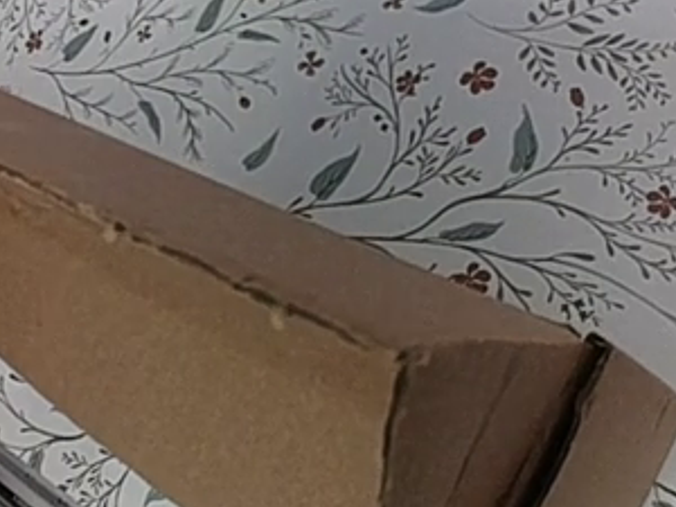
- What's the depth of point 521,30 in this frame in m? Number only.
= 0.344
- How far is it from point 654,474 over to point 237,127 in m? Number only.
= 0.269
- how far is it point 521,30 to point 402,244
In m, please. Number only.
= 0.116
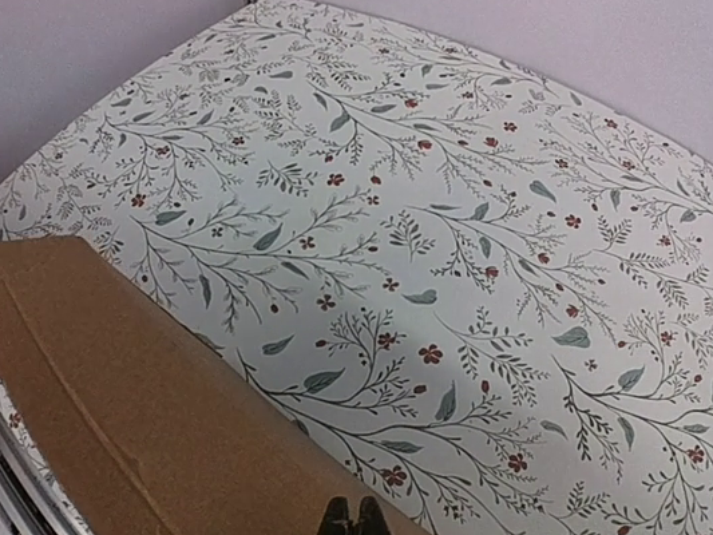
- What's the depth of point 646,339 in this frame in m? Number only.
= 0.337
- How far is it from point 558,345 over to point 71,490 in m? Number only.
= 0.341
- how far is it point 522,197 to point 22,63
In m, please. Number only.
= 0.646
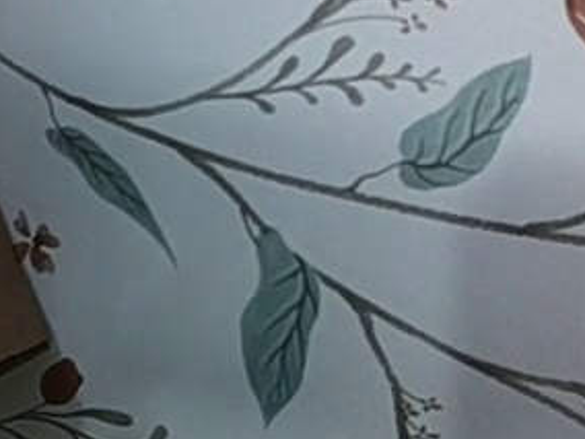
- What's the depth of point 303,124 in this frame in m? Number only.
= 0.101
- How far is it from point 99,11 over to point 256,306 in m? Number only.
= 0.054
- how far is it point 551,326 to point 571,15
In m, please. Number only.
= 0.043
